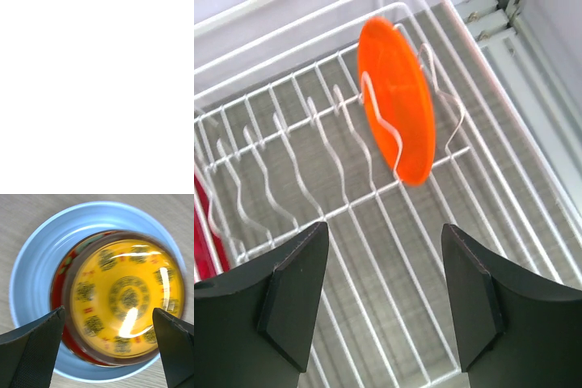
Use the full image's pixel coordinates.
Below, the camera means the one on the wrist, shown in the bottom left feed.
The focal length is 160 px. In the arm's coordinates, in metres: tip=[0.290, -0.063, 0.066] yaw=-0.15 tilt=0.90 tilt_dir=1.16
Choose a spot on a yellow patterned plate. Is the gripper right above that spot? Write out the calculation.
Yellow patterned plate: pixel (125, 297)
Going straight down, the gripper lands at: (105, 309)
Offset right in the picture ≈ 0.023 m
Offset up in the picture ≈ 0.011 m
Picture right, in the arm's axes = (cos(yaw), sin(yaw)) = (cos(-0.15), sin(-0.15)) = (0.989, -0.149)
Picture up, in the arm's axes = (-sin(yaw), cos(yaw)) = (0.149, 0.989)
Move = offset right · picture right + offset up · picture up = 0.023 · (0.989, -0.149) + 0.011 · (0.149, 0.989) = (0.024, 0.007) m
Target = tip + move = (0.290, -0.063) + (0.024, 0.007) = (0.314, -0.056) m
Distance to move = √(0.024² + 0.007²) = 0.025 m
Lined up (within 0.02 m)? 0.025 ≥ 0.02, so no
